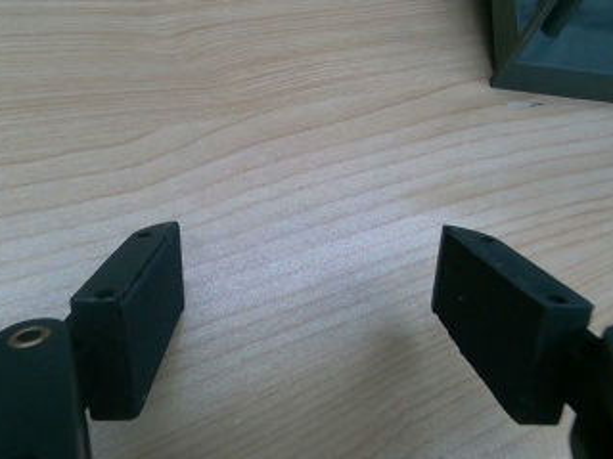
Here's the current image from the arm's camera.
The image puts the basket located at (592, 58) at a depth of 19 centimetres.
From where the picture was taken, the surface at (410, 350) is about 12 centimetres away.
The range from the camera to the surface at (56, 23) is 15 centimetres.
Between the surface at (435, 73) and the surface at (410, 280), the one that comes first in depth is the surface at (410, 280).
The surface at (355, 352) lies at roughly 11 centimetres from the camera.
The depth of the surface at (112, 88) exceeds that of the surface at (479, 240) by 5 centimetres.
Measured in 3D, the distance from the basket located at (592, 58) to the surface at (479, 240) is 15 centimetres.
